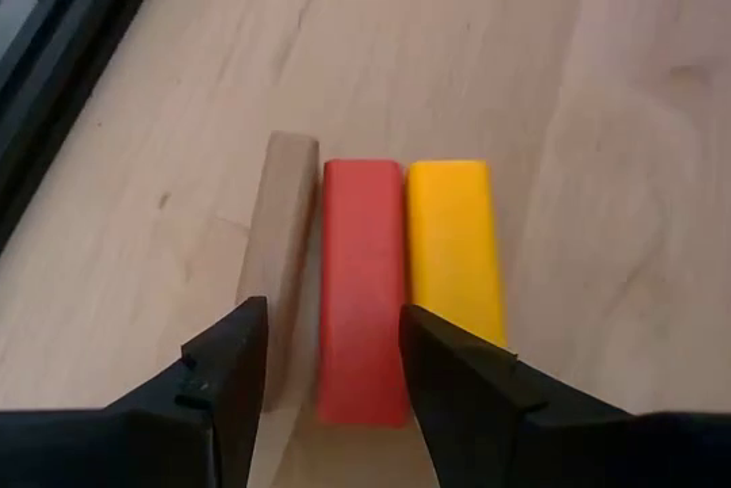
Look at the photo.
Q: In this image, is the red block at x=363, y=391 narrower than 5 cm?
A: yes
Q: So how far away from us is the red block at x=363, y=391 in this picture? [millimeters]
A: From the lens, the red block at x=363, y=391 is about 108 mm away.
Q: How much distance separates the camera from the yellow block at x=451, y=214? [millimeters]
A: The distance between the lens and the yellow block at x=451, y=214 is 121 mm.
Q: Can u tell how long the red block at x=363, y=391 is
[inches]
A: The longest measurement of the red block at x=363, y=391 is around 2.8 in.
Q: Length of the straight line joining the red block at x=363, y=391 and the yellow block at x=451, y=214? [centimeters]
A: The distance separating the red block at x=363, y=391 and the yellow block at x=451, y=214 is roughly 5.3 cm.
